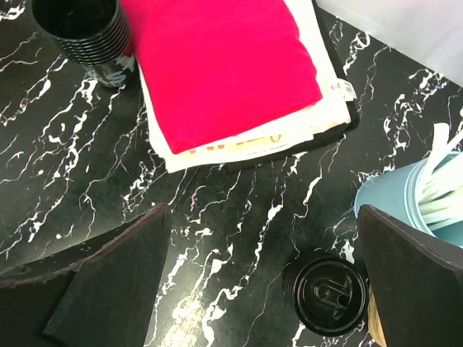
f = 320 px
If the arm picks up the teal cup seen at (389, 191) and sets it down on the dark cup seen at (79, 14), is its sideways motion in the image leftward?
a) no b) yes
b) yes
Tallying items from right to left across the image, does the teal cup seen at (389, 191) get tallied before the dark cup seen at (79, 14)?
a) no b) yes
b) yes
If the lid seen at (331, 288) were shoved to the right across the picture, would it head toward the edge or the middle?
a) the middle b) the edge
b) the edge
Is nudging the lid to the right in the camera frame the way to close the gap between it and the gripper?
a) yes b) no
b) no
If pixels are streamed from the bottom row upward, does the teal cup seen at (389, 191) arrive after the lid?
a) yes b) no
a) yes
